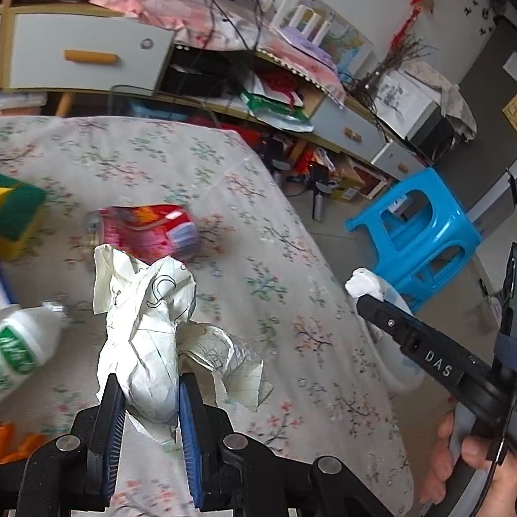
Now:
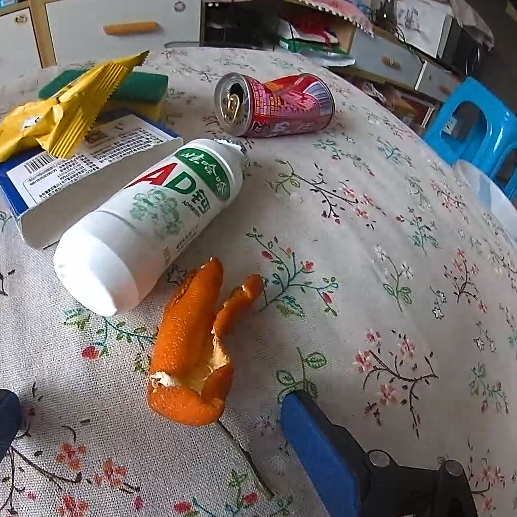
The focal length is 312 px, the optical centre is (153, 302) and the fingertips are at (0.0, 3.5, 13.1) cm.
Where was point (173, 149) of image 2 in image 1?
[2, 321]
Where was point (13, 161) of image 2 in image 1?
out of view
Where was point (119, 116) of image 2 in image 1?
out of view
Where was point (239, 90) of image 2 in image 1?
[98, 232]
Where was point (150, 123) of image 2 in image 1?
[0, 276]
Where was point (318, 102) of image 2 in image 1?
[177, 249]
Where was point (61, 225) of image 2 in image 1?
out of view
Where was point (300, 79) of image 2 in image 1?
[175, 213]
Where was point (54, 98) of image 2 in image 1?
out of view
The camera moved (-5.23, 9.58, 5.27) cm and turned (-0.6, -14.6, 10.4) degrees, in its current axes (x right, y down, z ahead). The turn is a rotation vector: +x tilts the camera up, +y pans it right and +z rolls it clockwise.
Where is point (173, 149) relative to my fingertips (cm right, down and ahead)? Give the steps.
Same point in image 1: (2, 321)
Lens distortion: too large to triangulate
Depth by eye ≈ 14.7 cm
Right of the camera ≈ 1.0 cm
Down from the camera ≈ -7.9 cm
Offset = (right, down, depth) − fingertips = (1.0, -7.9, 14.7) − (0.0, 3.5, 13.1) = (1.0, -11.4, 1.6) cm
If I closed now, would that point be between the fingertips? no
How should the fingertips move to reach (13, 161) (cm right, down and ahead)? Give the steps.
Same point in image 1: out of view, so can't triangulate
Depth by eye ≈ 14.3 cm
Right of the camera ≈ -7.5 cm
Down from the camera ≈ -7.6 cm
Offset = (right, down, depth) − fingertips = (-7.5, -7.6, 14.3) − (0.0, 3.5, 13.1) = (-7.5, -11.1, 1.2) cm
If I closed now, would that point be between the fingertips? no
